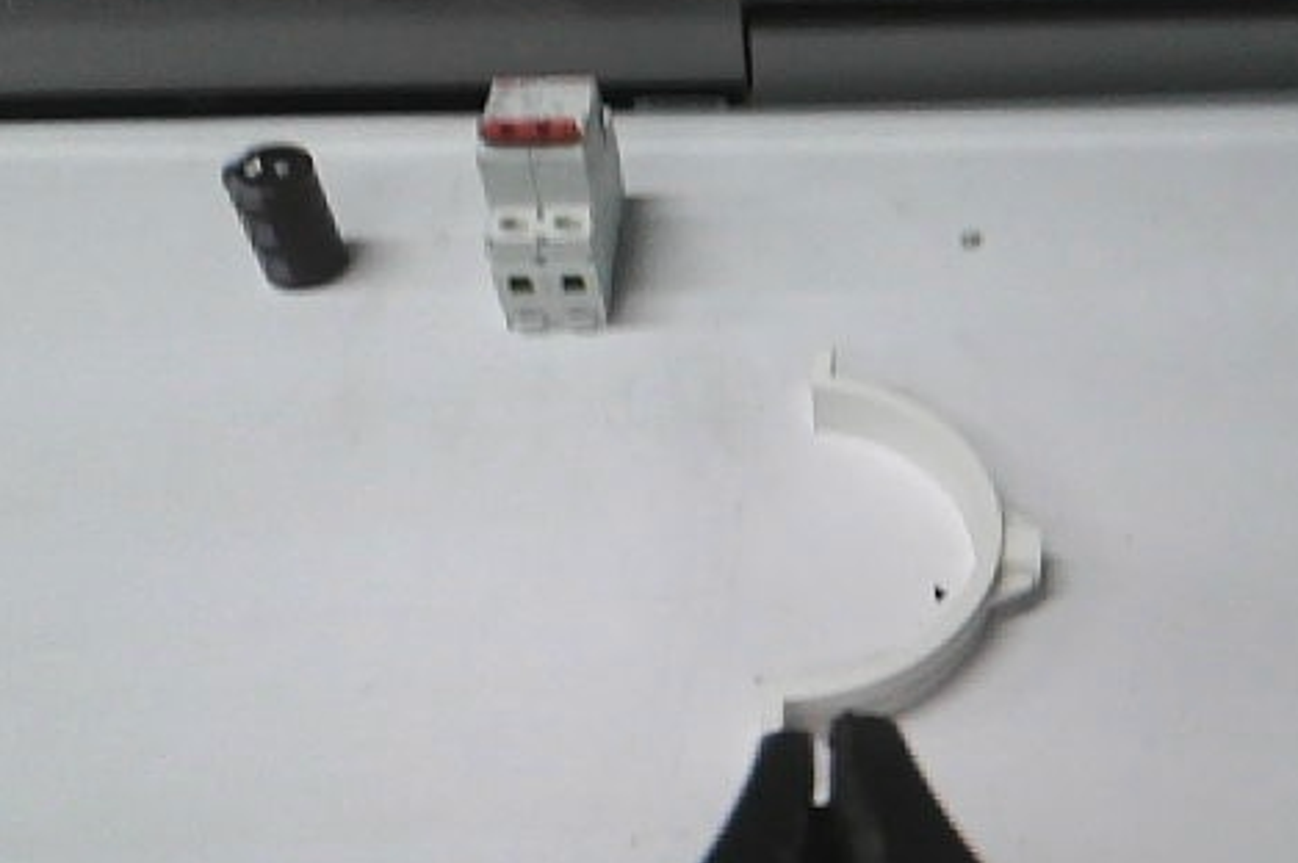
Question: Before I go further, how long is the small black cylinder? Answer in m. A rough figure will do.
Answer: 0.05

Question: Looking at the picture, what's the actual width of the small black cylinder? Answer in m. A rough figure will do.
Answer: 0.03

